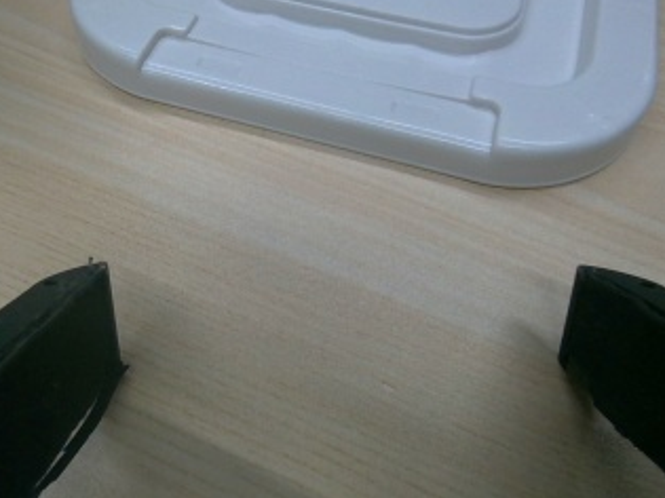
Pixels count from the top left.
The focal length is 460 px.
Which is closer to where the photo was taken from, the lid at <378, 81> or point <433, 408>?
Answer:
Point <433, 408>
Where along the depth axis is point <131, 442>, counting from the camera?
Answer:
8.7 cm
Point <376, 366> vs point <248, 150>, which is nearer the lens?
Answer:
Point <376, 366>
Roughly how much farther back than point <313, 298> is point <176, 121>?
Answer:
2.1 cm
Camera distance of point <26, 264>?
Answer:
10.2 cm
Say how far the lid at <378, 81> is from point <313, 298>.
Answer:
6.2 cm
